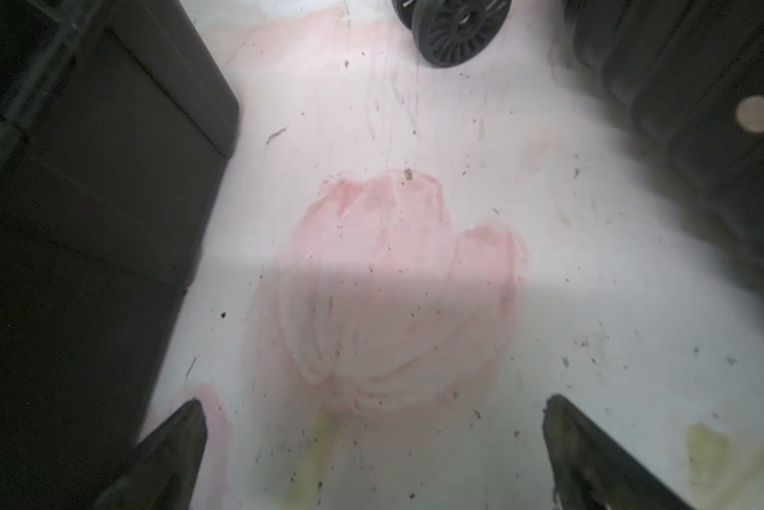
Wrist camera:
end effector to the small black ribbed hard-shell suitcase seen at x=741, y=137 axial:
44 mm.
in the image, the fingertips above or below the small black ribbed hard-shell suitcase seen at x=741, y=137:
Below.
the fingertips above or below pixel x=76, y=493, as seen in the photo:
Above.
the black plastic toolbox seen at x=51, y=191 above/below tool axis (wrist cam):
Up 50 mm.
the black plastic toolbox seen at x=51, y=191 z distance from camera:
103 mm.
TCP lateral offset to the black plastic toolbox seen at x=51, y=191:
Left 98 mm.
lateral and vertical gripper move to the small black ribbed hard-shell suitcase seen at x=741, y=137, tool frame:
Right 113 mm; up 62 mm.
